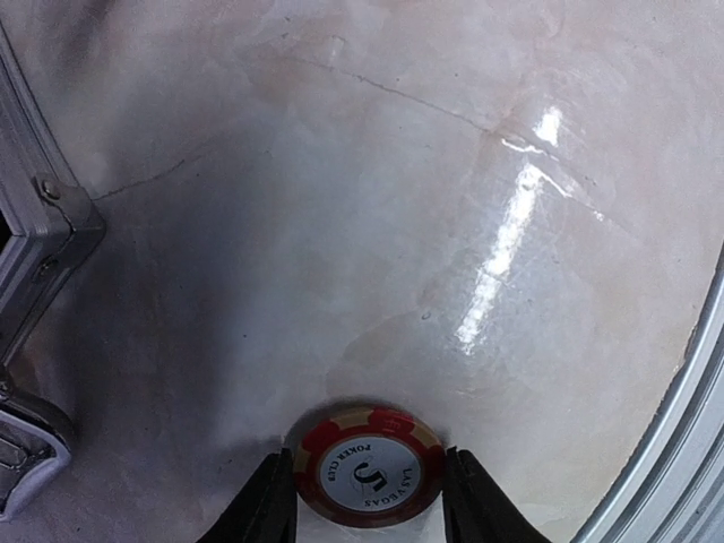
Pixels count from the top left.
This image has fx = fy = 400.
Q: Please report the distance between the lens and point (645, 427). Report lengths in mm. Digits only.
A: 101
Q: What depth does the camera see point (287, 308) at? Report lengths in mm. Digits only.
A: 96
Q: At what distance from the camera does point (97, 67) appear? Report lengths in mm. Digits only.
A: 87
Q: Can you tell how far point (695, 282) is from the camera? Report lengths in mm. Digits only.
A: 95
Q: How far is point (97, 67) to point (195, 269)? Report lengths in mm. Digits only.
A: 69
Q: i need the depth for point (195, 269)
Report lengths in mm. Digits only.
A: 95
